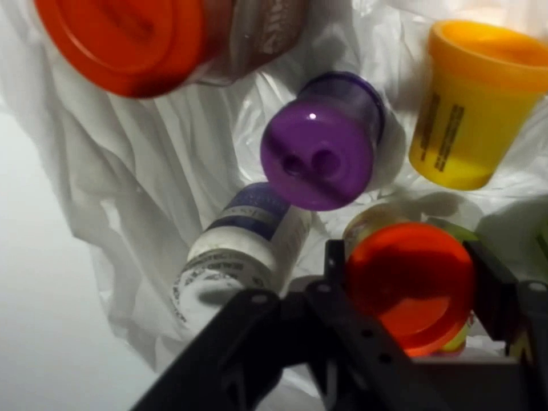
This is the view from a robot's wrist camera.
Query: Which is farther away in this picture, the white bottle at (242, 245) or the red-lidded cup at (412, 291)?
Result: white bottle
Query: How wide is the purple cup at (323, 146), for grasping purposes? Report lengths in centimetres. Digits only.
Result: 4.4
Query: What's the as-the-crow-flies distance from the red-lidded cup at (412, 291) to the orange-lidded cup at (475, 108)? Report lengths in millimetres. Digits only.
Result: 70
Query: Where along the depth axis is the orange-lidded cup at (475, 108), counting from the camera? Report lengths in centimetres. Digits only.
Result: 14.8
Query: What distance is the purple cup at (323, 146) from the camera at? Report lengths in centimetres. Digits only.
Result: 15.6
